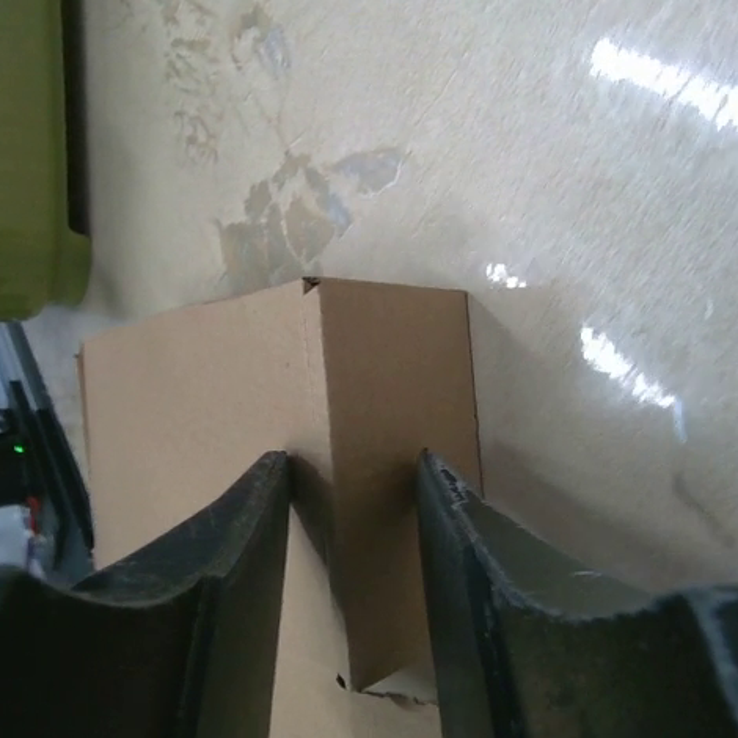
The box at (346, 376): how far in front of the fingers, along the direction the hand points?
0.5 centimeters from the fingertips.

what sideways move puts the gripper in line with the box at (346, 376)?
It's 0.2 centimeters left.

